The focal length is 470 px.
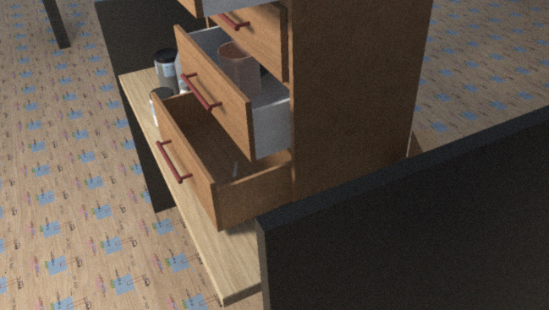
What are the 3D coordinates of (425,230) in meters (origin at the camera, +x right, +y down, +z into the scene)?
(0.170, 0.085, 0.526)

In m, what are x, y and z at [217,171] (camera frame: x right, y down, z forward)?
(-0.136, 0.039, 1.144)

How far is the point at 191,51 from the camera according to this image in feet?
3.425

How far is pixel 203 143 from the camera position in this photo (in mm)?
1232

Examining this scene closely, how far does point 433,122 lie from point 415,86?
1.455 metres

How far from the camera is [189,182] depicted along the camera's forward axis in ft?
3.602

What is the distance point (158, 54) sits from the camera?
136.6 cm

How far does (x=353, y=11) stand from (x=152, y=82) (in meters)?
0.873

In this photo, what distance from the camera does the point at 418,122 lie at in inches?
93.49

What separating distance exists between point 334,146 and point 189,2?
431 millimetres

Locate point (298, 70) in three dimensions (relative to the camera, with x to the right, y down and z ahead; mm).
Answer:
(42, -149, 830)

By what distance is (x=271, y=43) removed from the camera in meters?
0.836

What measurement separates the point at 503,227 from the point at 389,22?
0.436 m

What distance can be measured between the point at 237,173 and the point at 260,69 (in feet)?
0.854

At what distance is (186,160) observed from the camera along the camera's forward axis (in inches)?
40.92

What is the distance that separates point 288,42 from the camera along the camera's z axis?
814 millimetres

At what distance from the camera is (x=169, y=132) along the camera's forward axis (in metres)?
1.114
